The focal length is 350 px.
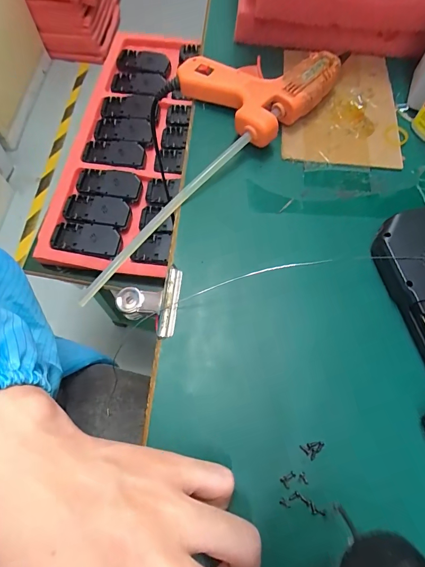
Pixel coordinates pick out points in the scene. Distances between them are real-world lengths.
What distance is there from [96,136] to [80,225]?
0.201 meters

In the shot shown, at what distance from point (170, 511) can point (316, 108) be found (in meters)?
0.326

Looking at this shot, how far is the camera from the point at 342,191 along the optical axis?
28.9 centimetres

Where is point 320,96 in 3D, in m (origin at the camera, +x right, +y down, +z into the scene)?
(0.093, -0.161, 0.303)

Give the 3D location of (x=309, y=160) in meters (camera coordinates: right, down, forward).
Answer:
(0.082, -0.104, 0.298)

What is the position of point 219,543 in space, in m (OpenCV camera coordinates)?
(0.003, 0.117, 0.156)

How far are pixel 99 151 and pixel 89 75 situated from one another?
1074mm

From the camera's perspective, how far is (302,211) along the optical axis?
0.921 ft

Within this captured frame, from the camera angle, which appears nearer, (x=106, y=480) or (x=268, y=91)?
(x=106, y=480)

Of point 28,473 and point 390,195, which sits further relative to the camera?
point 390,195

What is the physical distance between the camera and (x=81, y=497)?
0.516 ft

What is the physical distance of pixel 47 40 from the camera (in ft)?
4.680

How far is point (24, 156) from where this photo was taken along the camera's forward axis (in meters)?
1.323

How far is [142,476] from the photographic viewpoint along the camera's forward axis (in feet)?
0.559

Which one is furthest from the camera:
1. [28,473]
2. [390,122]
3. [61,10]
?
[61,10]

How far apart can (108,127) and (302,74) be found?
0.504m

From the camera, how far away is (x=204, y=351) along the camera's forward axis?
0.239m

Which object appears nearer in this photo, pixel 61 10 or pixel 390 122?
pixel 390 122

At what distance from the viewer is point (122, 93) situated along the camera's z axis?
730 millimetres

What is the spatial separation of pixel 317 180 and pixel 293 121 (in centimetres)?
6.0

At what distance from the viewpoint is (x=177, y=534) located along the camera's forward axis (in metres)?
0.154

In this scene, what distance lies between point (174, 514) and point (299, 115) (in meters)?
0.304

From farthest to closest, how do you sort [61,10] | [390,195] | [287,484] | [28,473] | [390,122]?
1. [61,10]
2. [390,122]
3. [390,195]
4. [287,484]
5. [28,473]
